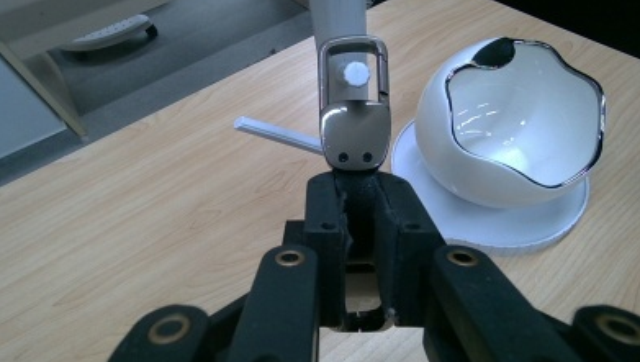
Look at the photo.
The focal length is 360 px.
### What's the camera's distance to the short white peg @ (352, 74)?
I'd estimate 10.2cm.

### please estimate depth for the small shiny metal clasp @ (352, 115)
Roughly 10.7cm.

### When you look at this picture and think about how far things are from the camera, which would you say is nearer, point (103, 228) or point (421, 253)?
Point (421, 253) is nearer.

### So which is further, point (84, 320) or point (359, 200)?
Point (84, 320) is farther.

### Can you measure the small shiny metal clasp @ (352, 115) to point (84, 320)?
approx 30.4cm

### Is it point (49, 315) or point (51, 181) that's closer to the camera?
Point (49, 315) sits closer.

